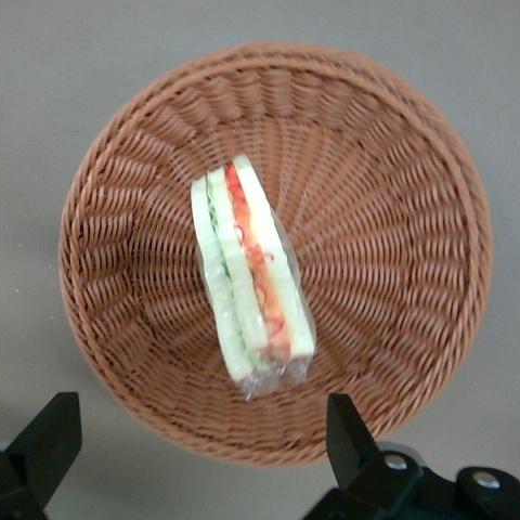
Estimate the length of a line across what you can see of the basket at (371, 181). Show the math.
Actual size ≈ 29.0 cm
Edge pixels: (71, 328), (478, 177)
Size in pixels = √((478 − 71)² + (328 − 177)²) = 434 px
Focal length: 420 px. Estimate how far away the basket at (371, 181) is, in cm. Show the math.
Depth = focal length × actual size / size in pixels = 420 × 29.0 / 434 = 28.1 cm
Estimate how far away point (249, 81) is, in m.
0.271
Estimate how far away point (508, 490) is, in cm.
9.1
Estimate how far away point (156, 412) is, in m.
0.311
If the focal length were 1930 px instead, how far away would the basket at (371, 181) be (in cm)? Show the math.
Depth = focal length × actual size / size in pixels = 1930 × 29.0 / 434 = 129.0 cm
